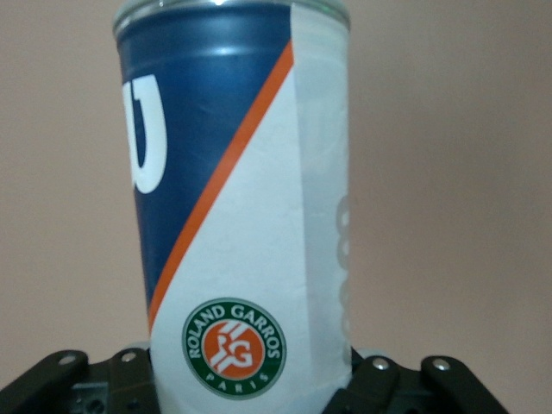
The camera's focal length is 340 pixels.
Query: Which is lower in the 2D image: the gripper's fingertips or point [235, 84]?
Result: the gripper's fingertips
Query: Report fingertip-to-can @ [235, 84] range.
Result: 0.126m
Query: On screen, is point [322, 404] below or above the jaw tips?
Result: below
